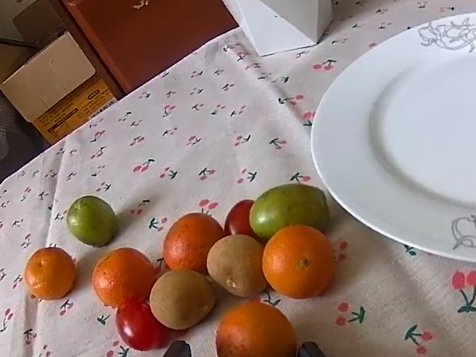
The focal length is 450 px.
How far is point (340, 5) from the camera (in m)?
0.380
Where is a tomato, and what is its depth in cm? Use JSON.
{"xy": [138, 326], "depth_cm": 19.8}
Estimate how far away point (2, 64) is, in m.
0.588
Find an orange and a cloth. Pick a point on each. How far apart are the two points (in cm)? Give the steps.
Orange: pixel (296, 261), depth ≈ 17.3 cm
Cloth: pixel (218, 129), depth ≈ 30.5 cm
Offset across the image ≈ 9.4 cm
Depth offset = 30.5 - 17.3 = 13.2 cm
Total distance = √(offset across the image² + depth offset²) = √(9.4² + 13.2²) = 16.2 cm
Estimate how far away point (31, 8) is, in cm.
66.7
